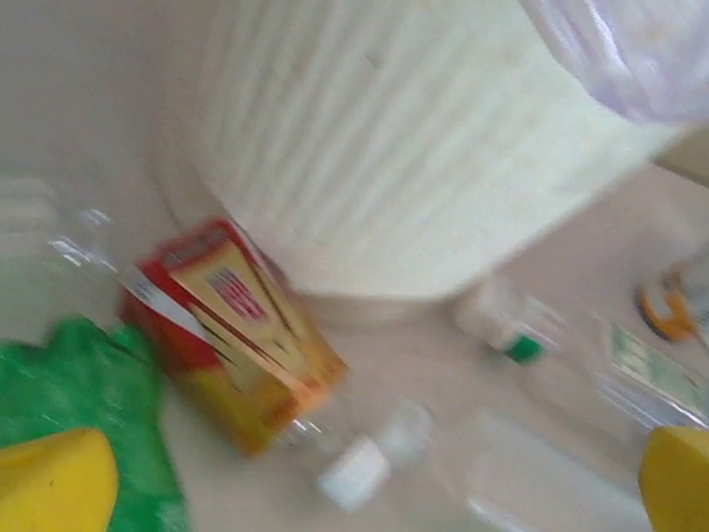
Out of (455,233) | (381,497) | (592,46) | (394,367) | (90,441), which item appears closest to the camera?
(90,441)

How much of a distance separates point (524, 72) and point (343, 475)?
16.5 cm

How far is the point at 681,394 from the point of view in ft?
1.104

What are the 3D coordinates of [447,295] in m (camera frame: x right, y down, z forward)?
(0.051, 0.016, 0.309)

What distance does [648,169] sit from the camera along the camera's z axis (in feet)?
1.927

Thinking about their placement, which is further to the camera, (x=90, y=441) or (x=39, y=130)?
(x=39, y=130)

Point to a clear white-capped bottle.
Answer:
(381, 464)

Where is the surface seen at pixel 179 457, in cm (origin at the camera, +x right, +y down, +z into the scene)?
(-7.5, 8.2, 24.3)

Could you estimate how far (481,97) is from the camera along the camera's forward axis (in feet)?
0.541

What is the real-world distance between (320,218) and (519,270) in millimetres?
223

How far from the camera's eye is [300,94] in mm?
189

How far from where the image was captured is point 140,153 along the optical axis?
1.036 ft

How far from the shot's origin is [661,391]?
331 millimetres

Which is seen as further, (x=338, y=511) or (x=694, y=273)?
(x=694, y=273)

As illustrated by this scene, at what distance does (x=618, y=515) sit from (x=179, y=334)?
21.7cm

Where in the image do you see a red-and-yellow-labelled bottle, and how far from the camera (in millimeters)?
(231,330), 223 millimeters

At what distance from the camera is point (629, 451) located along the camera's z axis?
1.191ft

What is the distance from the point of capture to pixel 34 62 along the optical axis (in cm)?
31.7

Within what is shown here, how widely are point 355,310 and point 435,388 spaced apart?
70 millimetres
